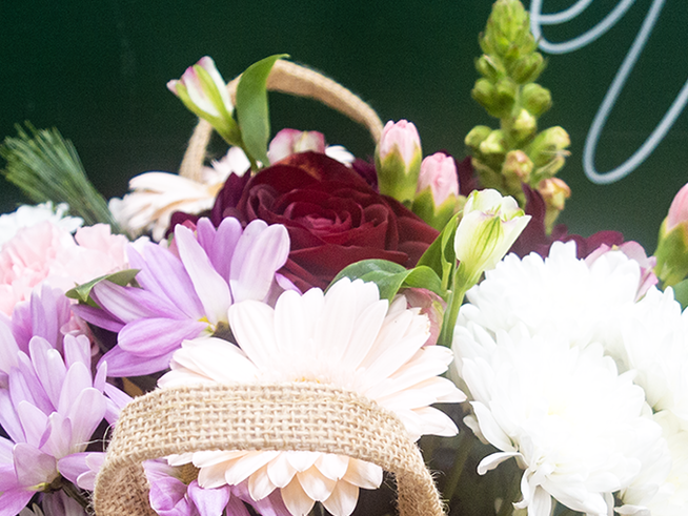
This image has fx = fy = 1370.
(1) What distance is the dark red rose at x=325, y=217 from the camera at?
a: 45.5 cm
b: 67.0 cm
c: 98.7 cm
Solution: a
(2) What distance is the spot at pixel x=219, y=265 from the camera at?
a: 103.4 cm
b: 67.5 cm
c: 158.6 cm
d: 44.0 cm
Solution: d
(3) What distance is the spot at pixel x=611, y=344 from the camera at?
a: 44.7 cm
b: 18.2 cm
c: 70.1 cm
d: 28.5 cm
Solution: a
(4) What distance is the spot at pixel x=345, y=441 from the camera at?
a: 39.5 cm
b: 60.6 cm
Solution: a
(5) What distance is the spot at pixel x=277, y=356 from the camera at?
a: 42.0 cm
b: 5.5 cm
c: 10.8 cm
d: 21.3 cm
Solution: a
